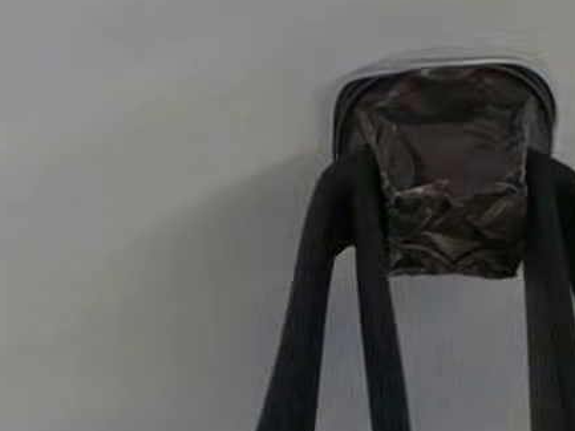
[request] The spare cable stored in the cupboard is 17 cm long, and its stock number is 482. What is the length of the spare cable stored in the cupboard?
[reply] 17 cm
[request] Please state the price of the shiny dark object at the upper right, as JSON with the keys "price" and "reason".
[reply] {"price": null, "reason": "The price cannot be determined from the photo."}
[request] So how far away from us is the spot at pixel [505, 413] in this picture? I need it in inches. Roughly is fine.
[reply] 6
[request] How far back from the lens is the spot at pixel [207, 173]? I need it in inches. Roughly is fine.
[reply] 6
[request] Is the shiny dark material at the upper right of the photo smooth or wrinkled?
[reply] The shiny dark material is wrinkled.
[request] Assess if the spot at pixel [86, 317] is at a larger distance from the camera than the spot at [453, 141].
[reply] Yes.
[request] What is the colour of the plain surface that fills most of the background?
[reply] The plain background surface is grey.
